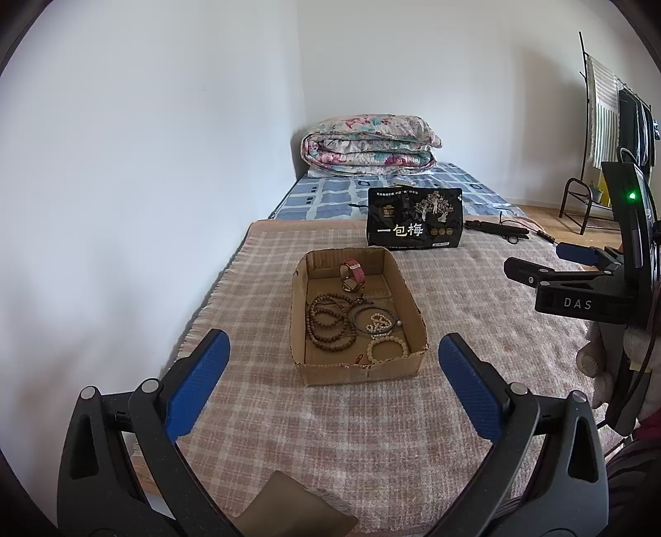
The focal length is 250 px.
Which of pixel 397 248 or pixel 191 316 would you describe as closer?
pixel 191 316

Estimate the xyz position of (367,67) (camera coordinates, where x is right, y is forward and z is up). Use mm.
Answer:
(237, 1323, 1282)

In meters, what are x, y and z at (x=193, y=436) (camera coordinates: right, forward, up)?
(-0.183, 0.240, -0.234)

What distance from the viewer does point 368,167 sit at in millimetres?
1262

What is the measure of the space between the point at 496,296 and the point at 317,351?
0.355m

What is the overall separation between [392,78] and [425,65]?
26.8cm

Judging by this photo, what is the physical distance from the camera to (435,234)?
0.574 m

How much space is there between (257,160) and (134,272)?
601mm

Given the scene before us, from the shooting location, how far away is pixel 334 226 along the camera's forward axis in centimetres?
72.5

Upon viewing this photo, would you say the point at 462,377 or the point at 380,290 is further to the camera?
the point at 380,290

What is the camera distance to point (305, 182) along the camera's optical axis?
1265mm

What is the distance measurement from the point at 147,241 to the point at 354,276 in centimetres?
35.4

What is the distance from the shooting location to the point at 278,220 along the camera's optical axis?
0.768m

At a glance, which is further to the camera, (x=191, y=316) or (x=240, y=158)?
(x=240, y=158)

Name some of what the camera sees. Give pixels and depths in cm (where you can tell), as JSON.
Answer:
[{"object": "small pearl bracelet", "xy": [380, 322]}, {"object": "pink-strapped watch", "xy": [353, 274], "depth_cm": 43.6}, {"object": "clothes rack", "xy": [599, 124]}, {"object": "black snack bag", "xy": [415, 219], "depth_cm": 56.7}, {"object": "pale bead bracelet", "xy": [388, 349]}, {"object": "shallow cardboard box", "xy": [413, 304], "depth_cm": 35.3}]

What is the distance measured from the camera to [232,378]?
327 millimetres

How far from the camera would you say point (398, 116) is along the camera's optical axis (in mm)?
1149

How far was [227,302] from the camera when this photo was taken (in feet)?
1.533
